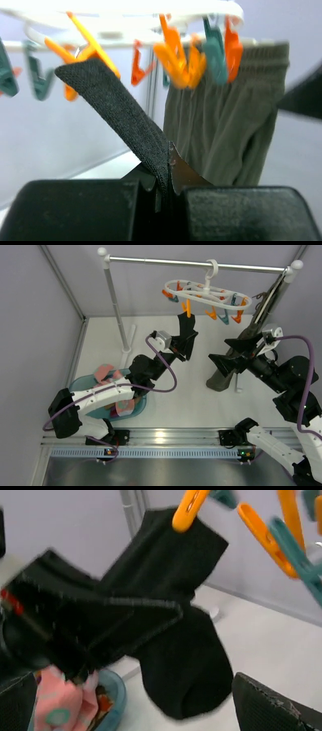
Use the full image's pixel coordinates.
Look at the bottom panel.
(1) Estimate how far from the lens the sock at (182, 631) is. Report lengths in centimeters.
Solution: Depth: 24.5 cm.
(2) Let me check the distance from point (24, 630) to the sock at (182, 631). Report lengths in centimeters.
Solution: Approximately 11.8 cm.
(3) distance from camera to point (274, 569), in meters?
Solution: 0.818 m, roughly.
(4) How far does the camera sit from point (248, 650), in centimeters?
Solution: Maybe 74.8 cm.
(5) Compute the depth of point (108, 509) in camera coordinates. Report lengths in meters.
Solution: 0.960 m or so.
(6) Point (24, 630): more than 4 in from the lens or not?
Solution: yes
